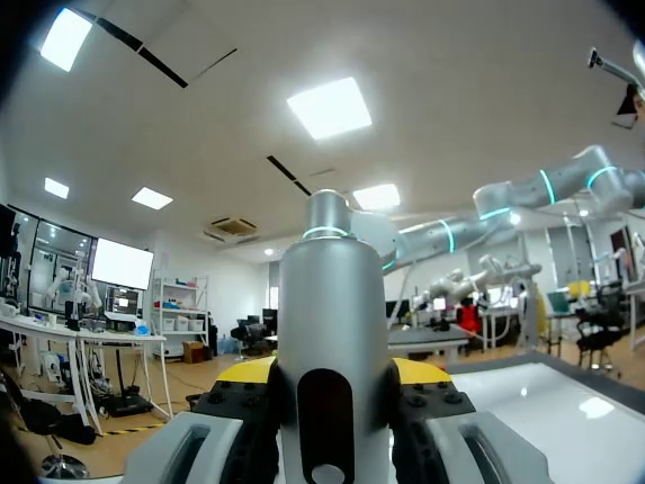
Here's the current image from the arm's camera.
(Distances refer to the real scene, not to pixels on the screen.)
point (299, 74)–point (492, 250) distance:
4.75 m
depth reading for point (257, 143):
2.31 m
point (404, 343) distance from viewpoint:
1.45 m
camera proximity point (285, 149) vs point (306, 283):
Point (306, 283)
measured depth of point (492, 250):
4.08 m
